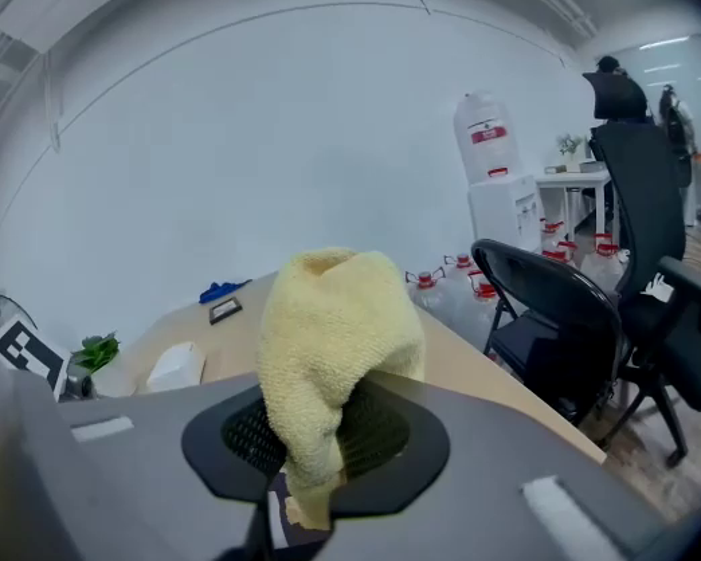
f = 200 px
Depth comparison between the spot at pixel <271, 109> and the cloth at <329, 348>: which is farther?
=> The spot at pixel <271, 109>
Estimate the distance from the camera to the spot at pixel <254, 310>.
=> ~56.2cm
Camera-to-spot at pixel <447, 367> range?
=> ~22.0cm
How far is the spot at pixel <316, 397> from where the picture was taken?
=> ~7.8cm
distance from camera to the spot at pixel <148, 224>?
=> ~67.5cm
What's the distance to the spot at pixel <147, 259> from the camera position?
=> ~71.3cm
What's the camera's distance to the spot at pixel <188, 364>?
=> ~28.6cm
